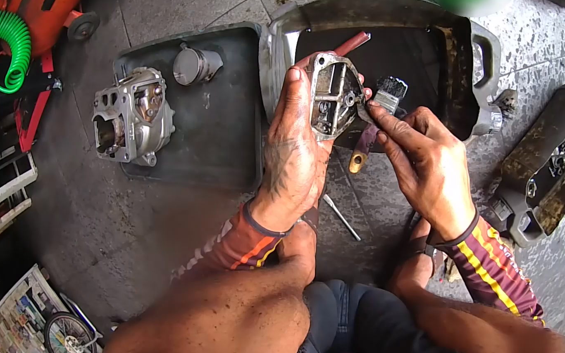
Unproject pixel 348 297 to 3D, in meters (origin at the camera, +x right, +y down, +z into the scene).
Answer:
(0.096, 0.190, 0.354)

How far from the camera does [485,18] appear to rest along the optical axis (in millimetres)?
263

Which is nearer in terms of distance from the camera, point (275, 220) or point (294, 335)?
point (294, 335)

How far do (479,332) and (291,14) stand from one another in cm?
42.1

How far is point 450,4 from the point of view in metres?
0.28

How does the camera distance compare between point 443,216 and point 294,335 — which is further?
point 443,216

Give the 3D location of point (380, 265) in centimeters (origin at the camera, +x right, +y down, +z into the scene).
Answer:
(19.6, 18.3, 47.1)

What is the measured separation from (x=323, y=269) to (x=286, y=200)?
34.0cm

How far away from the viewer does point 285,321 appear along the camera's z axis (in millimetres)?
171

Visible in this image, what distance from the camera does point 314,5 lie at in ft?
0.89

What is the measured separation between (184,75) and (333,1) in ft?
0.86

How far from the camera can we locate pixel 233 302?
16.8 centimetres

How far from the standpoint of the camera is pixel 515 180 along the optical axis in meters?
0.28

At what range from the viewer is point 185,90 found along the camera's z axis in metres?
0.44

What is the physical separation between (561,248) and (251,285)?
2.441ft

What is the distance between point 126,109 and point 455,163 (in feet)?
1.42

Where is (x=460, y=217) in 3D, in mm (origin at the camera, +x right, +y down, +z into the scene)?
(171, 40, 202)

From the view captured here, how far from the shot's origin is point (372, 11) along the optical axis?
0.28 meters

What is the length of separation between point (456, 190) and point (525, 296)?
0.612 ft

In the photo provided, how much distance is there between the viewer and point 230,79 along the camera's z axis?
0.41 meters
